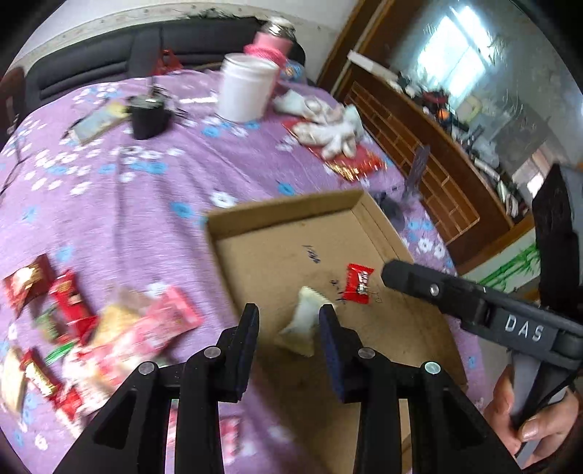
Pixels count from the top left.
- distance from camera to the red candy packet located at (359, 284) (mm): 221
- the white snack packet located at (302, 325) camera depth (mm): 178
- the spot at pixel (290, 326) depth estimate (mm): 177
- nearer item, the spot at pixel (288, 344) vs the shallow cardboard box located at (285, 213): spot at pixel (288, 344)
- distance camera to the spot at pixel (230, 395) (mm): 63
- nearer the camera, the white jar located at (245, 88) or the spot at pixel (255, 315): spot at pixel (255, 315)
